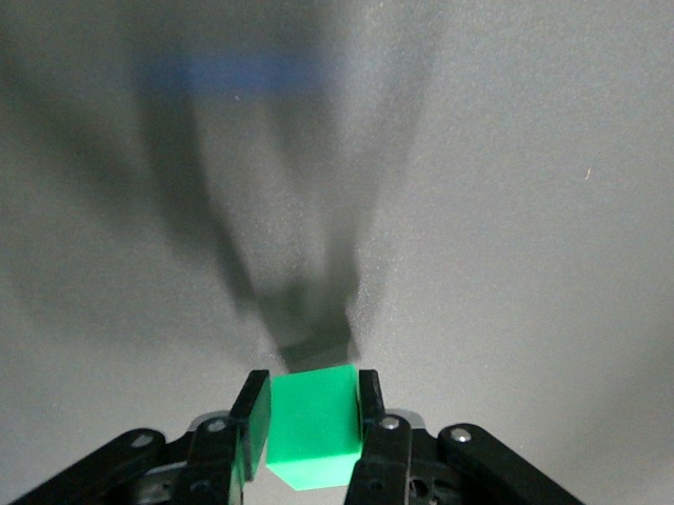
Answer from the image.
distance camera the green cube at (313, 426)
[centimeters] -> 14.0 cm
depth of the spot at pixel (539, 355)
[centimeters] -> 20.5 cm
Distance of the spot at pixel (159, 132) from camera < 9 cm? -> no
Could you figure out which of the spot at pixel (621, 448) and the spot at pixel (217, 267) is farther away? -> the spot at pixel (621, 448)
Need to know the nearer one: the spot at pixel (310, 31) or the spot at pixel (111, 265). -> the spot at pixel (310, 31)
